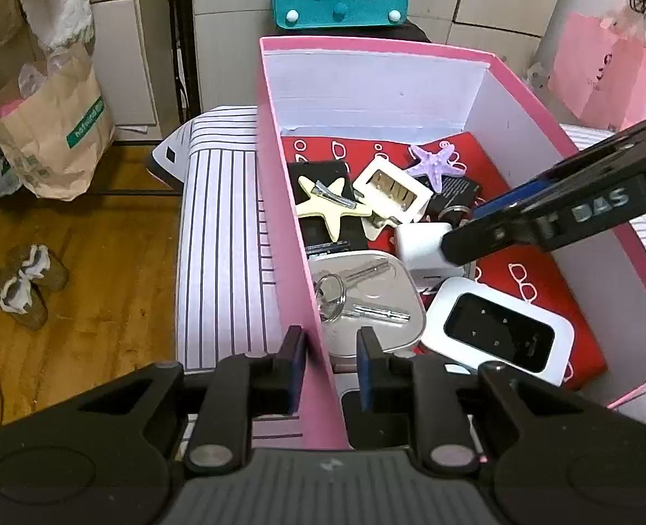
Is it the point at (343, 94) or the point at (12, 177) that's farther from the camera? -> the point at (12, 177)
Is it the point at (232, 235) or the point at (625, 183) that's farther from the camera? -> the point at (232, 235)
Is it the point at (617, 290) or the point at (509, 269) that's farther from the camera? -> the point at (509, 269)
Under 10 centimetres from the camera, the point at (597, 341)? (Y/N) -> N
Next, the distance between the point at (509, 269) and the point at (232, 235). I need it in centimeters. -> 20.5 centimetres
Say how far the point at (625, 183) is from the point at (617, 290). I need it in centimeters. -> 14.2 centimetres
